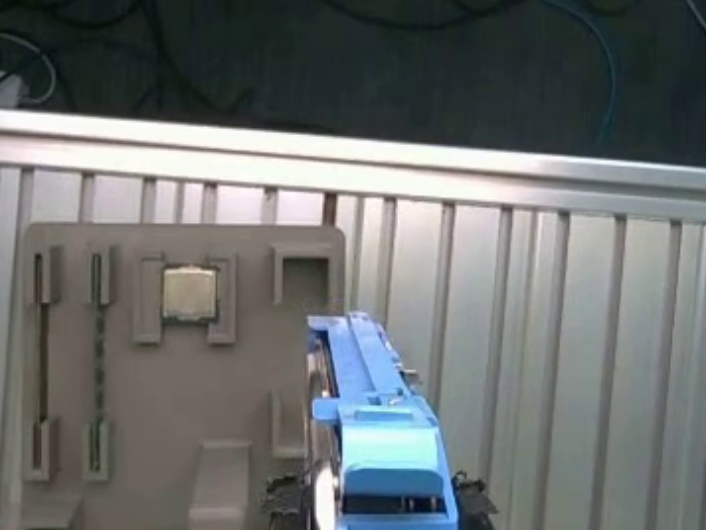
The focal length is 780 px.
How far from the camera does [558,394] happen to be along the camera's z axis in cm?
54.1

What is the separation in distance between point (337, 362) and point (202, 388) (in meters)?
0.325

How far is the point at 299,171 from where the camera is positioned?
1.678 feet

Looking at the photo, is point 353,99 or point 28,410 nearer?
point 28,410

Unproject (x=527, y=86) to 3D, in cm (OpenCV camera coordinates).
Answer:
(29.8, -30.8, 134.6)

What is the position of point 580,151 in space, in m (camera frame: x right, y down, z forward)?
(0.393, -0.198, 1.366)

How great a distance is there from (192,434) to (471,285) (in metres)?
0.207

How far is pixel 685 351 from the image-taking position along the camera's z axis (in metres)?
0.549

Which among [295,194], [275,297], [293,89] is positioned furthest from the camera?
[293,89]

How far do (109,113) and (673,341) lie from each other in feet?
3.328

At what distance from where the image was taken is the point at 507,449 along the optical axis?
54.0 cm

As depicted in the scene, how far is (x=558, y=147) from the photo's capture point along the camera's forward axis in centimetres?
136.2

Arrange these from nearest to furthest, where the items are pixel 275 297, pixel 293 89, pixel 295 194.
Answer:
1. pixel 275 297
2. pixel 295 194
3. pixel 293 89

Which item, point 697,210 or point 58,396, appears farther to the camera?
point 697,210

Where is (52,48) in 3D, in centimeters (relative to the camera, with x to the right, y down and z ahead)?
(-50.4, -36.3, 126.9)

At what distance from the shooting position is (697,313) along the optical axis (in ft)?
1.799

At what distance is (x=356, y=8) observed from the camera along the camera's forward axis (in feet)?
4.275

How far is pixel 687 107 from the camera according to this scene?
1.376 m

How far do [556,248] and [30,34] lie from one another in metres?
1.065

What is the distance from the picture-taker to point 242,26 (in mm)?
1288

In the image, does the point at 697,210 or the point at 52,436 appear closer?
the point at 52,436

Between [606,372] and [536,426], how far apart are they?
0.059m
